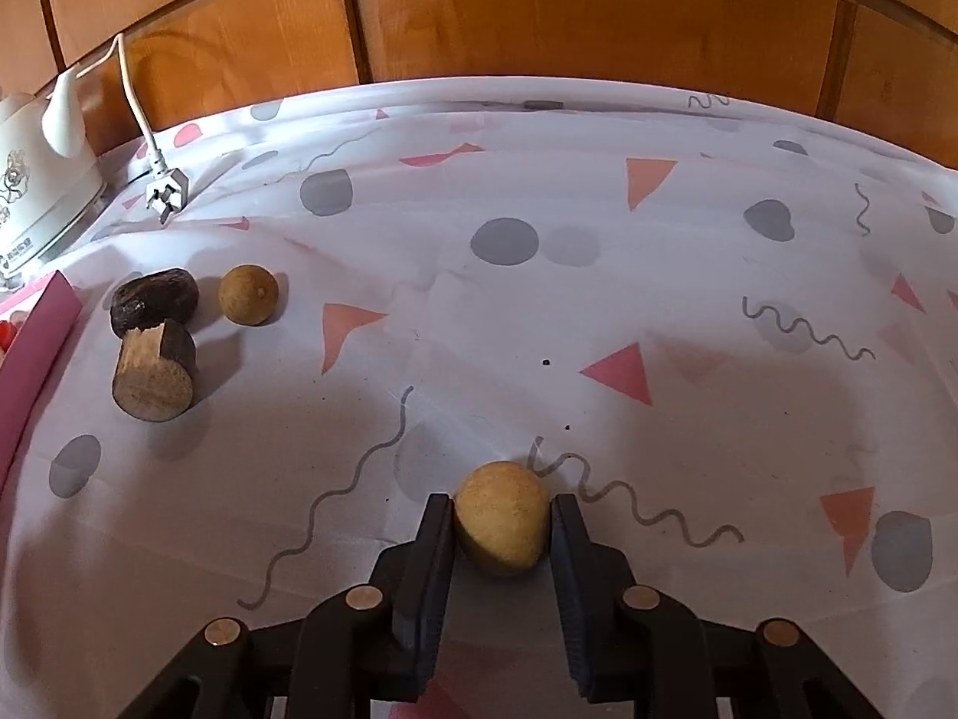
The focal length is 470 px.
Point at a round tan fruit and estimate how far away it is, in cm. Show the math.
Position in the image: (500, 498)
Opposite edges: (498, 461), (505, 575)
Apparent span = √((505 - 498)² + (575 - 461)²) = 114 px
Physical span ≈ 2.8 cm
Distance from the camera = focal length · physical span / apparent span = 470 · 2.8 / 114 = 11.5 cm
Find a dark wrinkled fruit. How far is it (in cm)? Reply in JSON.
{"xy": [147, 301], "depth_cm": 15.5}
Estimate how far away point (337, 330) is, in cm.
17.4
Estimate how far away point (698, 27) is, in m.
0.25
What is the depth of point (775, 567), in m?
0.11
